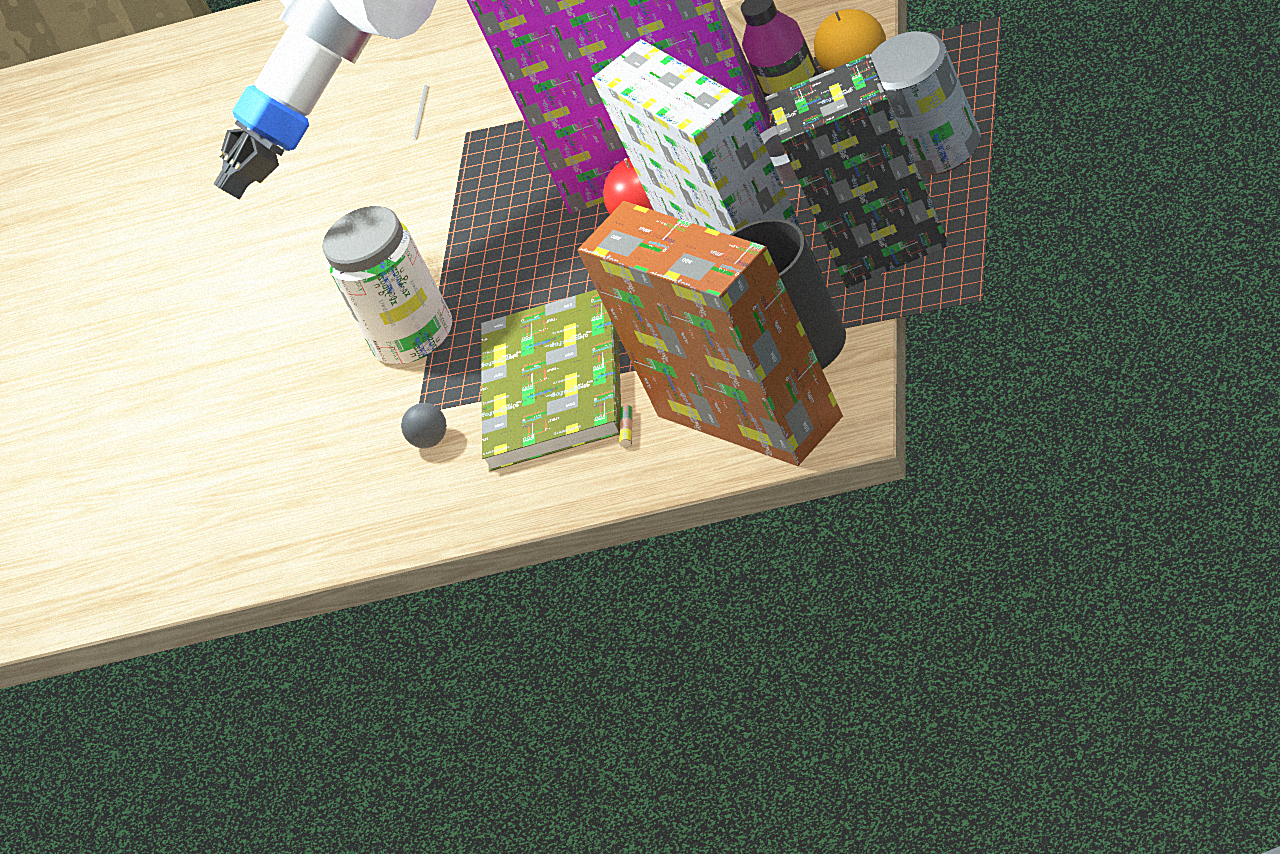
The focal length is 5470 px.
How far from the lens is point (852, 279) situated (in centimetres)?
471.8

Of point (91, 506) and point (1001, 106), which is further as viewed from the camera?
point (1001, 106)

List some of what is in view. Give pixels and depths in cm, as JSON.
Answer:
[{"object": "book", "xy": [549, 380], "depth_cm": 474.9}]

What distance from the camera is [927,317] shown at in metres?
5.92

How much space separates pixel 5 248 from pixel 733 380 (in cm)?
95.3

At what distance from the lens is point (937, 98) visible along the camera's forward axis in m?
4.74

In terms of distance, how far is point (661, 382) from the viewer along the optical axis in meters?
4.64

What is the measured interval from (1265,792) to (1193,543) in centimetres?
36.5

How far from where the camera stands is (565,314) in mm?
4806

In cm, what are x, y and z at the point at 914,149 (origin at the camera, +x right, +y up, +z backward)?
(24.0, 24.2, -477.0)

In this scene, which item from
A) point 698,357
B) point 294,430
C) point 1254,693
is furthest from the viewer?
point 1254,693

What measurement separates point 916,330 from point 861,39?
1.06 meters

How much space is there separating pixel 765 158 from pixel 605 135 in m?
0.27

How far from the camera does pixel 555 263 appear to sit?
4.89m

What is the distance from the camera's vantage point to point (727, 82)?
15.921 feet

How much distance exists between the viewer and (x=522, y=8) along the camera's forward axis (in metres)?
4.78

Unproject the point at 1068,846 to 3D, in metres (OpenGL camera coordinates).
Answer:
(0.414, -0.406, -5.288)

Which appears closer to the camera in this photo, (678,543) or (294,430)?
(294,430)
